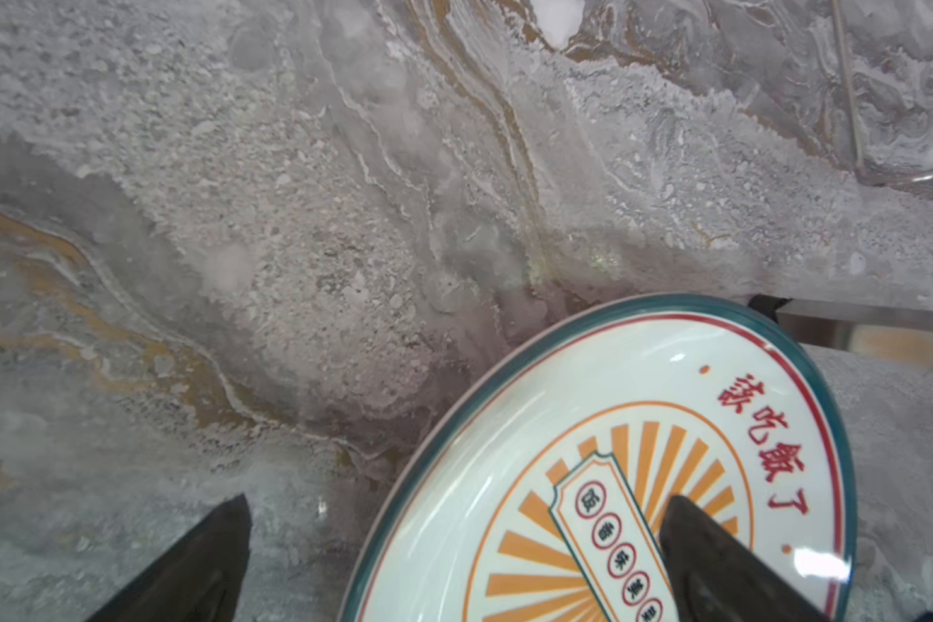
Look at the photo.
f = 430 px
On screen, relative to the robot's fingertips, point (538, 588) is lower.
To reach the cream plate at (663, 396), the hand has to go right.
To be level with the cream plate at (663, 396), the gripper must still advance 50 mm.
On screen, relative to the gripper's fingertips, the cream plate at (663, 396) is higher.
